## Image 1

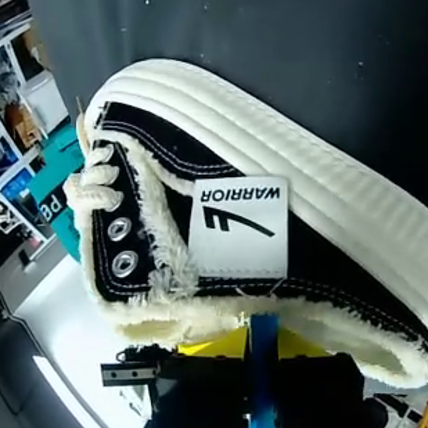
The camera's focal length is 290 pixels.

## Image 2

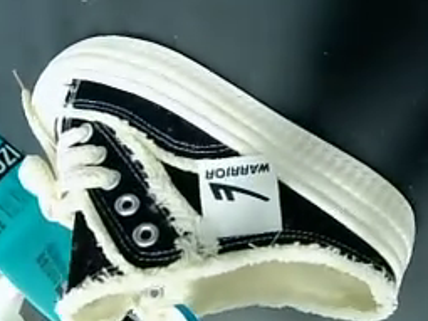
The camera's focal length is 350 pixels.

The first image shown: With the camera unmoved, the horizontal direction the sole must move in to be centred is left.
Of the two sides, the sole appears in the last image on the left.
